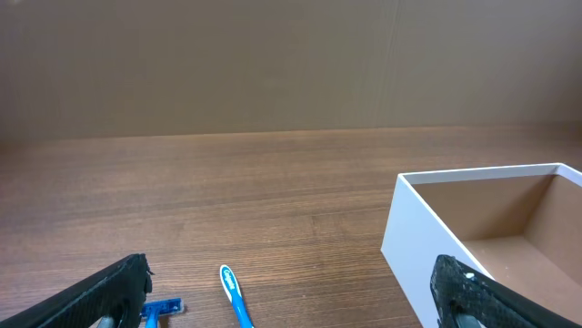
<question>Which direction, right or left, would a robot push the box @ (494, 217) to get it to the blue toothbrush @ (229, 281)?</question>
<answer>left</answer>
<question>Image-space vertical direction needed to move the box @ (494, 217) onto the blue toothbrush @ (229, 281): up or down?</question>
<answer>down</answer>
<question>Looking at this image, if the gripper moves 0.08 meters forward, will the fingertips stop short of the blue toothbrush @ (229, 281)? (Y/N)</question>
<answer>Y</answer>
